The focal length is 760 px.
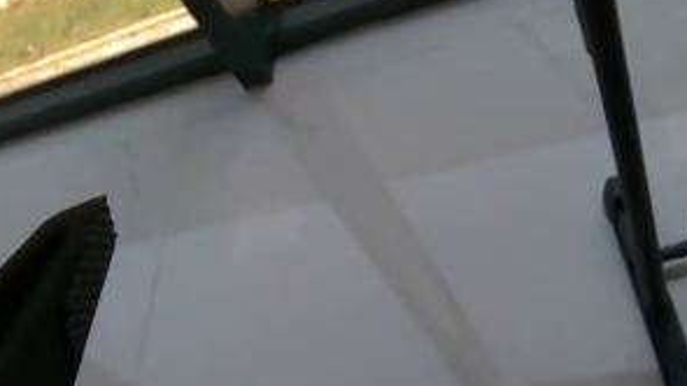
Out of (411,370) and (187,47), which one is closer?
(411,370)

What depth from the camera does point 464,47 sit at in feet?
3.303

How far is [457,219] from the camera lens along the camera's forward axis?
0.846m

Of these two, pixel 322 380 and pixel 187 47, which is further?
pixel 187 47

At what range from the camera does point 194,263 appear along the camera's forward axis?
964 millimetres

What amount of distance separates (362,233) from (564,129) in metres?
0.258

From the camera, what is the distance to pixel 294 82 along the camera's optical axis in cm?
110.6

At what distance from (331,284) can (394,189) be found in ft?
0.459

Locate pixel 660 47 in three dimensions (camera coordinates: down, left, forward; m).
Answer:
(-0.167, -0.368, 0.891)

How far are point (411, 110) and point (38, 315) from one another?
83.0 cm

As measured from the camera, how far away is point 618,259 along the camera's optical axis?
0.748 meters

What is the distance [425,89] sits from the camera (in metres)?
0.989

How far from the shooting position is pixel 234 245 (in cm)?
95.6

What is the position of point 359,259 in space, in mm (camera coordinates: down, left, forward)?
(77, -20, 865)

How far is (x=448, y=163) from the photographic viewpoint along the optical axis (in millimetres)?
900

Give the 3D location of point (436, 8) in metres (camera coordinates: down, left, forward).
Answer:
(-0.255, -0.130, 1.070)

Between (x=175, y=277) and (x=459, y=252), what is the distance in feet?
1.207

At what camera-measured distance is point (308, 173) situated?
98.0cm

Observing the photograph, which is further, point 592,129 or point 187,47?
point 187,47

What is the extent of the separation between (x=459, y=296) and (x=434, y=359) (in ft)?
0.242

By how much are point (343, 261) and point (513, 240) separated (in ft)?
0.640
